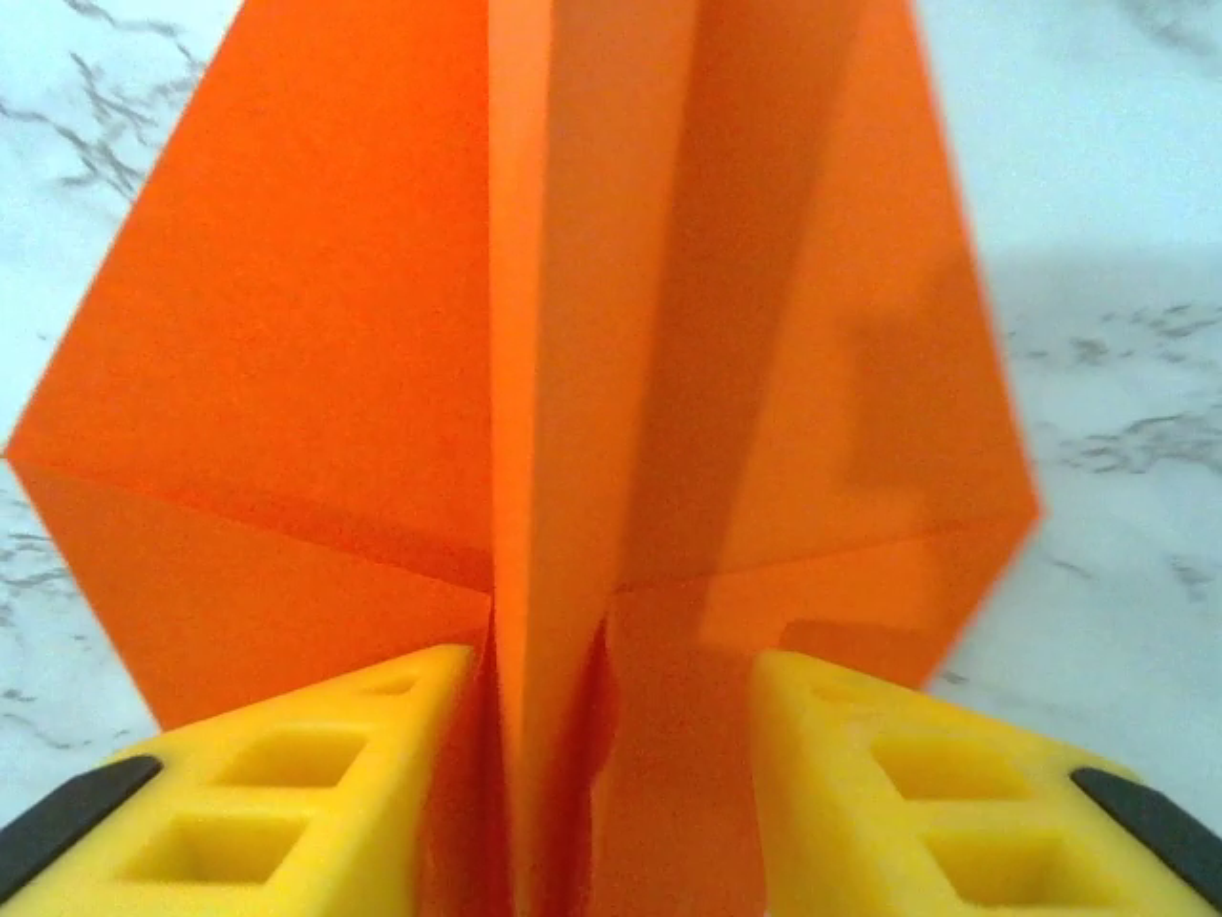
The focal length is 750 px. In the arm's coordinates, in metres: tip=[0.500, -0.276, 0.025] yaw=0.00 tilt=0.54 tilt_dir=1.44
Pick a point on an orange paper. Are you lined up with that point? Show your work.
Orange paper: at (379, 268)
Where the gripper would land: (616, 688)
Error right in the picture ≈ -0.028 m
Error up in the picture ≈ 0.051 m
Picture right, in the arm's axes = (cos(yaw), sin(yaw)) = (cos(0.00), sin(0.00)) = (1.000, 0.000)
Picture up, in the arm's axes = (-sin(yaw), cos(yaw)) = (0.000, 1.000)
Move = error right * picture right + error up * picture up = -0.028 * (1.000, 0.000) + 0.051 * (0.000, 1.000) = (-0.028, 0.051) m
Goal = tip + move = (0.500, -0.276) + (-0.028, 0.051) = (0.472, -0.225) m
Distance to move = sqrt((-0.028)^2 + 0.051^2) = 0.058 m
Lined up (within 0.02 m)? 0.058 >= 0.02, so no
